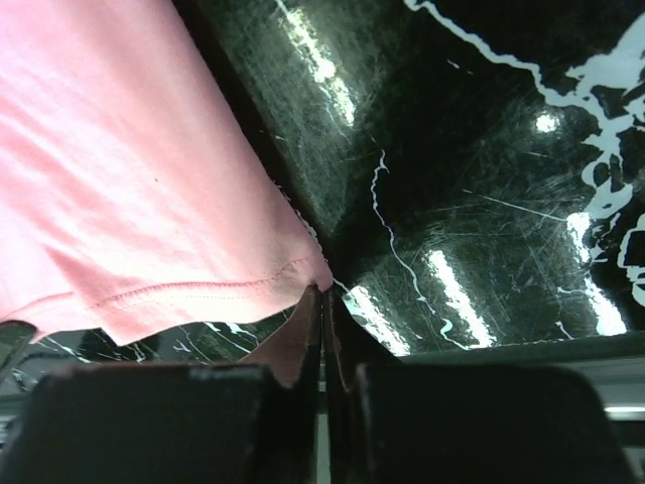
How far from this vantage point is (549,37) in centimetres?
7.8

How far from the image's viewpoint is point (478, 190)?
10.5 centimetres

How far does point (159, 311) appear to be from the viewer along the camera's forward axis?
0.548 ft

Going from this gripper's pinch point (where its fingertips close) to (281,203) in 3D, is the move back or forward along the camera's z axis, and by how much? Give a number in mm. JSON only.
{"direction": "back", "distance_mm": 25}

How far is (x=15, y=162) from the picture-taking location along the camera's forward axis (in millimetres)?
138

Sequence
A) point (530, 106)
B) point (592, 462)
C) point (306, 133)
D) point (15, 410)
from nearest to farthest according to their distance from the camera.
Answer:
point (592, 462) < point (530, 106) < point (306, 133) < point (15, 410)

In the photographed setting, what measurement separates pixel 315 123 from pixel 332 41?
0.069 feet

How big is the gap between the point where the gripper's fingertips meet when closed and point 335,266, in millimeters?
16

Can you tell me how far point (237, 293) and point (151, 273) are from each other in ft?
0.122

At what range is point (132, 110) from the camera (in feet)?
0.363

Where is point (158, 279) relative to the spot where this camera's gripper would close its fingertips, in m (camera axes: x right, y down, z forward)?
(-0.065, -0.006, 0.007)

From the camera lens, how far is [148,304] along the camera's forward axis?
6.52 inches

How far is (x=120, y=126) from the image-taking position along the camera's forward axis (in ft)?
0.381

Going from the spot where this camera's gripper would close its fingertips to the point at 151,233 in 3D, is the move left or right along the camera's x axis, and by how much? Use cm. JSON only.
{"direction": "left", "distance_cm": 6.2}

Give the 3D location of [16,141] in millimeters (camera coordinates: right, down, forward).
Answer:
(-105, -35, 132)

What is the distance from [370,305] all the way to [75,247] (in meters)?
0.119

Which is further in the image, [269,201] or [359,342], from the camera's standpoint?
[269,201]

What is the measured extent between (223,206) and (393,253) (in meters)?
0.056

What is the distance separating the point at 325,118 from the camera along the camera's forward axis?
4.06 inches

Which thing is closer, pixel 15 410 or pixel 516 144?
pixel 516 144

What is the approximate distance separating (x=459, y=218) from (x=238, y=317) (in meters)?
0.093

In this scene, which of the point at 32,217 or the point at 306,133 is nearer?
the point at 306,133

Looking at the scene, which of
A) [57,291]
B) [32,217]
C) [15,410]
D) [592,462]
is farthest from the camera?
[15,410]

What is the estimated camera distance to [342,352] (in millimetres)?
88

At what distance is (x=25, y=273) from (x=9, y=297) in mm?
29

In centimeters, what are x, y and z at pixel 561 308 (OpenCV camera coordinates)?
(7.5, 2.0, 12.4)

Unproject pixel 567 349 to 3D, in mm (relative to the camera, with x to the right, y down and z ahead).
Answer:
(84, 36, 137)
